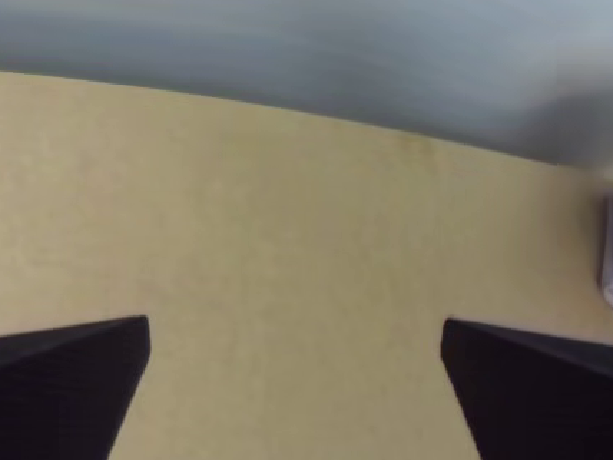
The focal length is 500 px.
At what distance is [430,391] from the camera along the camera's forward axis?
0.388m

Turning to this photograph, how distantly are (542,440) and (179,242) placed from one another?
11.56 inches

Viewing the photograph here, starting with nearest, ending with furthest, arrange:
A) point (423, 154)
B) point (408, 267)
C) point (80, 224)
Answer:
1. point (80, 224)
2. point (408, 267)
3. point (423, 154)

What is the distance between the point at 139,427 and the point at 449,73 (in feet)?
1.675

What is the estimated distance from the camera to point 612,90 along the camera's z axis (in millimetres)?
603

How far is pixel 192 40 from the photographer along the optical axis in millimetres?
481

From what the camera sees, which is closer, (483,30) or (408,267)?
(408,267)

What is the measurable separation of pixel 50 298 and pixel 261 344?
14.7 cm

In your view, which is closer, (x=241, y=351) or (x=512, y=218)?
(x=241, y=351)

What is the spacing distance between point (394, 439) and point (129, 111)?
0.323 meters

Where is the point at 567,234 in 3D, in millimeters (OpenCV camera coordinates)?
(310, 8, 529)

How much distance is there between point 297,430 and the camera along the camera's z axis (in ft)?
1.088

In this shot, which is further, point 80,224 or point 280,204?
point 280,204

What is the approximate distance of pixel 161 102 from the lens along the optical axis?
0.354m

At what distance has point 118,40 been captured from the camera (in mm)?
463

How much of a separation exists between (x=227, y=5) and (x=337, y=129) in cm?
16.7

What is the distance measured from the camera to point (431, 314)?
1.342ft

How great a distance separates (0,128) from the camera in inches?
11.58

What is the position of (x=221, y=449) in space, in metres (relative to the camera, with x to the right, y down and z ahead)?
(-0.056, 0.148, 0.305)

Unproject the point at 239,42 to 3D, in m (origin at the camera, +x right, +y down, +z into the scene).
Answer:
(-0.070, -0.198, 0.493)

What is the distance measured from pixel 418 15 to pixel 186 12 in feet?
0.775

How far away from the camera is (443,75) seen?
57.2cm

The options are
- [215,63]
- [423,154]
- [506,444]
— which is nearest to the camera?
[506,444]
